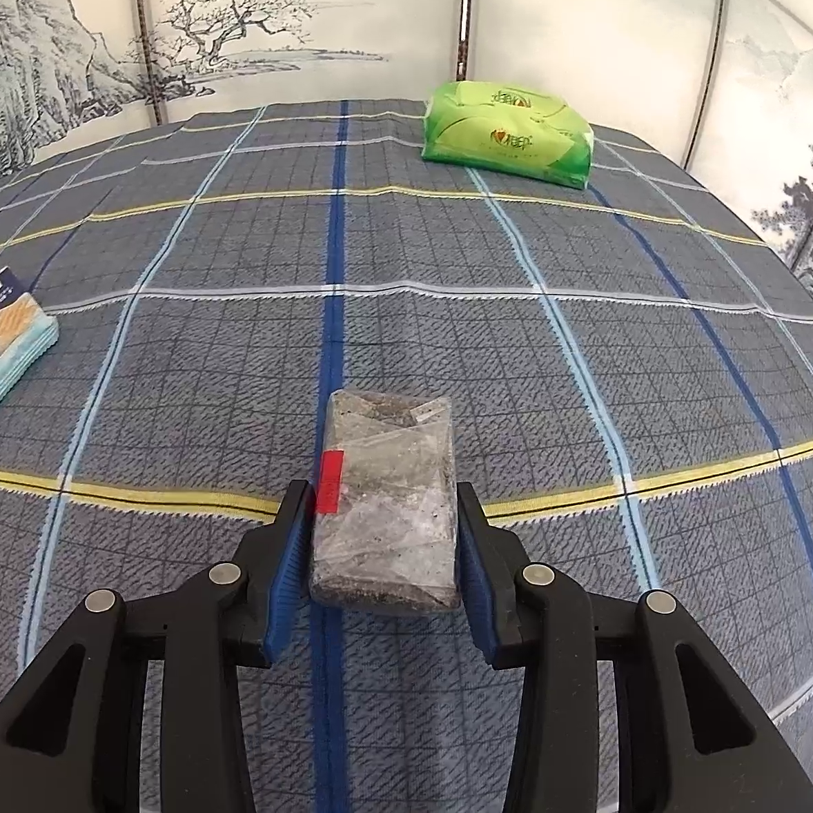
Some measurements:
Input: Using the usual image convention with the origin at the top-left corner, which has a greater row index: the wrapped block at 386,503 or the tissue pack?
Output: the wrapped block
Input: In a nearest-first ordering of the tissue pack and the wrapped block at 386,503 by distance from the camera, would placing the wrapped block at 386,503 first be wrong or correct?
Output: correct
